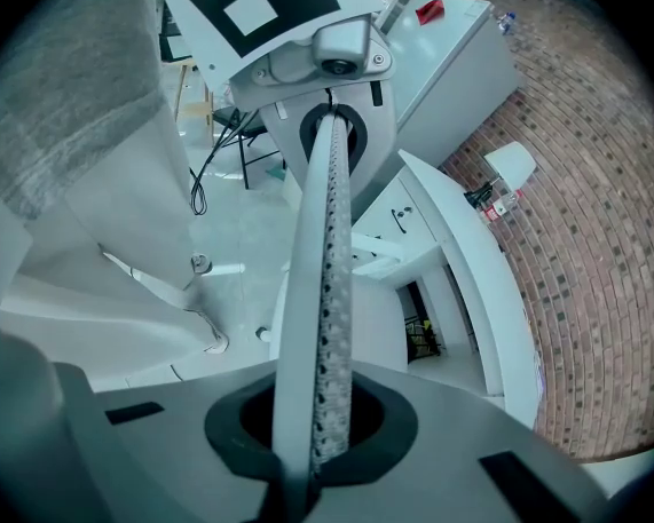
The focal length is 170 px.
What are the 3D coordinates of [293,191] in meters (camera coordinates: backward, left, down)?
(-1.092, 0.216, -0.466)

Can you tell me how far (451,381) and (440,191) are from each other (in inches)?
28.27

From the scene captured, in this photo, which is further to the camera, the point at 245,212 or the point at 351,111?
the point at 245,212

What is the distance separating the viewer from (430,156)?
889 millimetres

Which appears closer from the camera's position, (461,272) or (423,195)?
(461,272)

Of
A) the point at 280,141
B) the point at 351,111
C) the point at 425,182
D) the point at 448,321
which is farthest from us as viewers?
the point at 448,321

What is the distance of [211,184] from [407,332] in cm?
168.3

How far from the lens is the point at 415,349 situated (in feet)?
3.34

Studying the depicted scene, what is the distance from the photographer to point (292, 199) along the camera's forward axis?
1.14 m

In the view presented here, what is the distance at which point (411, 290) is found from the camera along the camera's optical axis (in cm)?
126.3

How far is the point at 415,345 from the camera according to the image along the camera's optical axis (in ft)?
3.39

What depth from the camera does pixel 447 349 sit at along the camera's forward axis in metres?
0.81

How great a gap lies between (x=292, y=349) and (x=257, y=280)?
88.3 centimetres

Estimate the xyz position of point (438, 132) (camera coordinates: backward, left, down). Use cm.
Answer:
(-73.1, -60.6, -70.2)

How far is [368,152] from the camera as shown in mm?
114

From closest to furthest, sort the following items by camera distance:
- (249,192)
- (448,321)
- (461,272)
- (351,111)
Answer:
(351,111) < (461,272) < (448,321) < (249,192)

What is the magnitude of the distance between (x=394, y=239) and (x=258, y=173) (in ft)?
3.72

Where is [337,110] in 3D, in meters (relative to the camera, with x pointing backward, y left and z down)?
(-0.097, -0.008, -0.103)

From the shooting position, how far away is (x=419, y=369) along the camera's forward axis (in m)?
0.80

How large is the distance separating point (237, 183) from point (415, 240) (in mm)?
1178

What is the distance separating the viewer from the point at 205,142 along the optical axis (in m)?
1.16

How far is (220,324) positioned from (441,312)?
116.6cm

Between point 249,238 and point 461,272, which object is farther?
point 249,238
